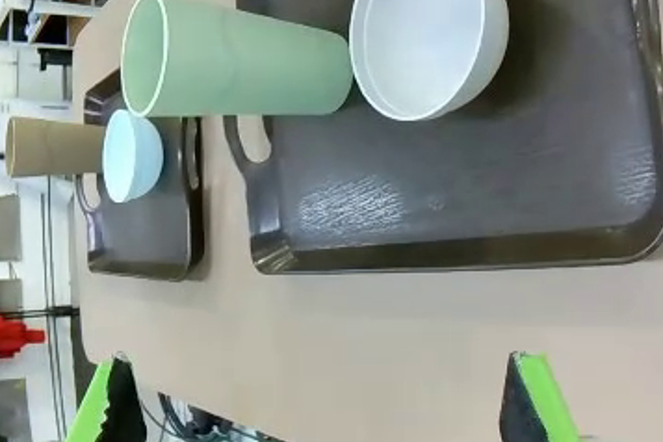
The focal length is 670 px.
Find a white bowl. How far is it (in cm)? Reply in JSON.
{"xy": [428, 34], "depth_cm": 42.7}
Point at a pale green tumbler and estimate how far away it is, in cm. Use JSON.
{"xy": [197, 60], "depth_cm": 43.0}
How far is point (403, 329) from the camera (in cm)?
47.4
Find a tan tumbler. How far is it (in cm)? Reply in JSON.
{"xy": [39, 145], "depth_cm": 86.1}
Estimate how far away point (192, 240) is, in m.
0.718
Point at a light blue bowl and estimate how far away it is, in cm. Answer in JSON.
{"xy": [130, 162], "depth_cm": 76.0}
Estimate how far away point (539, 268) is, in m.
0.347
